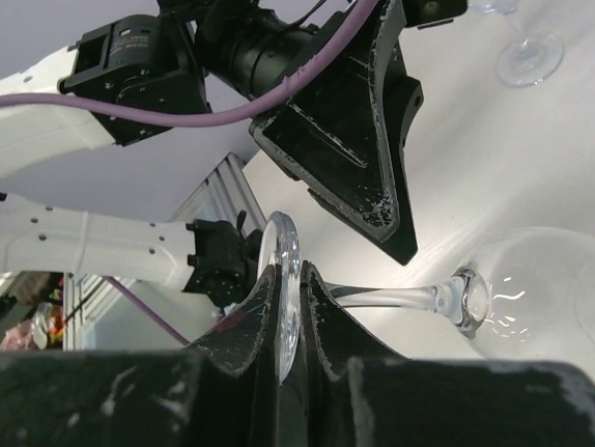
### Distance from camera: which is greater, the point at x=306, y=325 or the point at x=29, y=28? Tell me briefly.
Farther: the point at x=29, y=28

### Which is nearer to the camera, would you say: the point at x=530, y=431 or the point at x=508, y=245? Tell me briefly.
The point at x=530, y=431.

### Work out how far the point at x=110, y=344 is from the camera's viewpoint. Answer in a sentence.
The depth is 31.4 inches.

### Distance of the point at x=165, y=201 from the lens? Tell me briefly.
Approximately 31.4 inches.

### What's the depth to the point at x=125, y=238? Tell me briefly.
Maybe 16.9 inches.

